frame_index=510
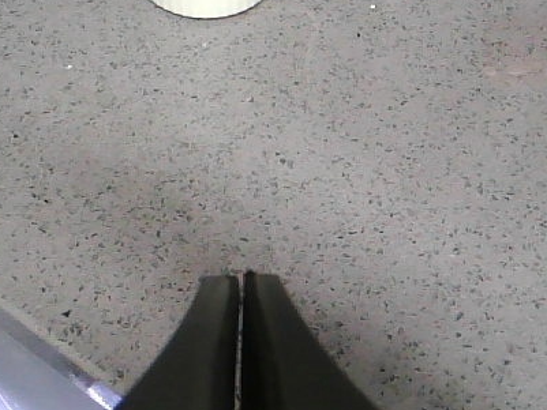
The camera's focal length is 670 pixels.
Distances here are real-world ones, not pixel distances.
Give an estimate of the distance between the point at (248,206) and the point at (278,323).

Estimated: 7.4 in.

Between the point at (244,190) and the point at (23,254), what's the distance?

Roughly 3.7 in in a straight line.

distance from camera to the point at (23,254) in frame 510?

About 10.3 in from the camera.

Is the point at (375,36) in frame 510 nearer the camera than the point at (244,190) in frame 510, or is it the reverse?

That's the point at (244,190) in frame 510.

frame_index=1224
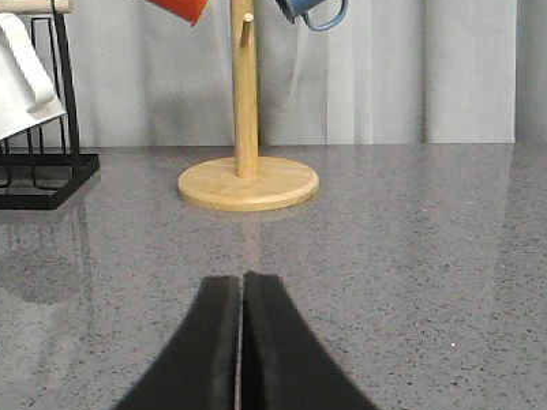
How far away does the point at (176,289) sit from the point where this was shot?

The point at (176,289) sits about 17.5 in away.

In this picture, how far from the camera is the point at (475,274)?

Roughly 18.5 in.

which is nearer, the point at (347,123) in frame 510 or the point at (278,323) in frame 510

The point at (278,323) in frame 510 is nearer.

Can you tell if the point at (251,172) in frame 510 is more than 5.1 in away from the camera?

yes

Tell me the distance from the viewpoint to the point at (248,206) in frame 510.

It's roughly 11.1 in from the lens.

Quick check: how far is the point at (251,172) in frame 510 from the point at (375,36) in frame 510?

4.4 in or so.

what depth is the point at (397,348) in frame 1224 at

15.0 in.

